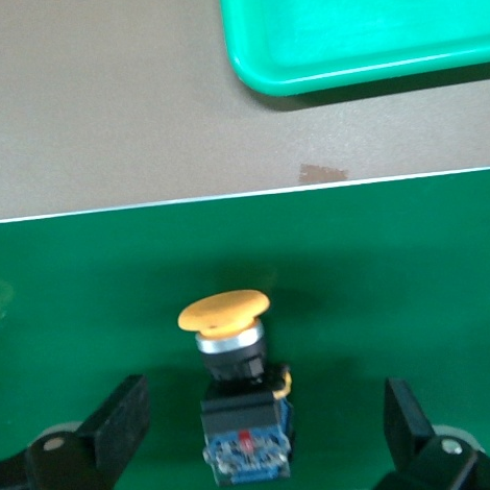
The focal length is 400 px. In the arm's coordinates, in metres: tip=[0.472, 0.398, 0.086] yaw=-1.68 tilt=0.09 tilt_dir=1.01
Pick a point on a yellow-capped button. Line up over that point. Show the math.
Yellow-capped button: at (239, 401)
Where the gripper would land: (270, 387)
Error right in the picture: about -0.013 m
Error up in the picture: about -0.004 m
Picture right, in the arm's axes = (cos(yaw), sin(yaw)) = (cos(-1.68), sin(-1.68)) = (-0.109, -0.994)
Picture up, in the arm's axes = (-sin(yaw), cos(yaw)) = (0.994, -0.109)
Move = error right * picture right + error up * picture up = -0.013 * (-0.109, -0.994) + (-0.004) * (0.994, -0.109) = (-0.003, 0.013) m
New position = tip + move = (0.472, 0.398) + (-0.003, 0.013) = (0.469, 0.411) m
Distance to move = sqrt((-0.003)^2 + 0.013^2) = 0.013 m
Lined up before moving (within 0.02 m)? 0.013 < 0.02, so yes
